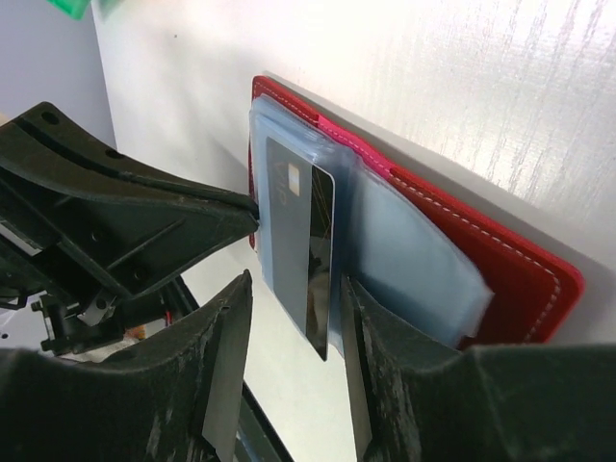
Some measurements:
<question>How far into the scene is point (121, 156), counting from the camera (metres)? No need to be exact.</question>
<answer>0.20</answer>
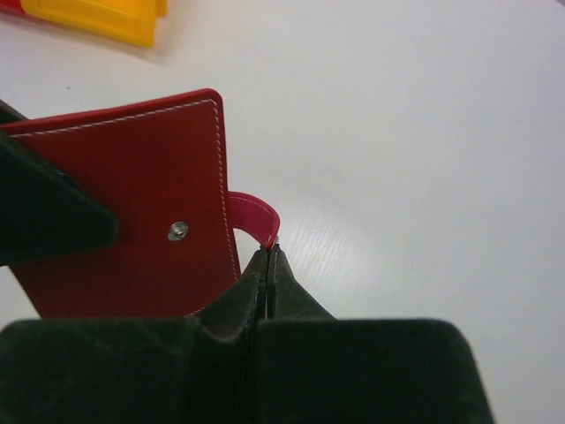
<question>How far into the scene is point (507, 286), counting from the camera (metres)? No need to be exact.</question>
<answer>0.43</answer>
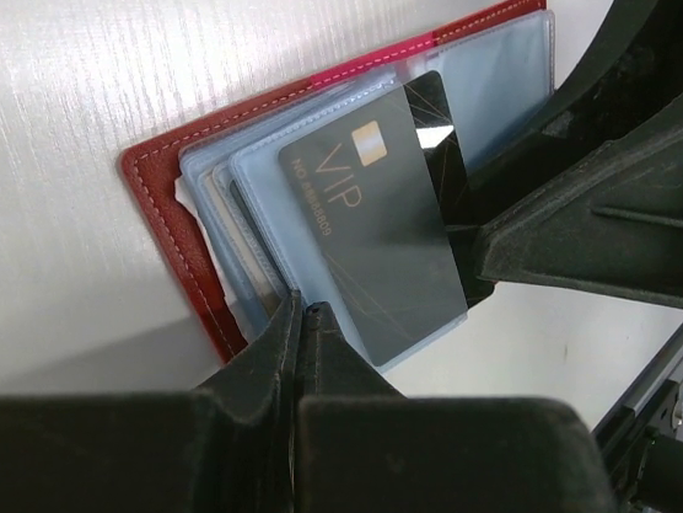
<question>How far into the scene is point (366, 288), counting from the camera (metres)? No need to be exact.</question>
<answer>0.15</answer>
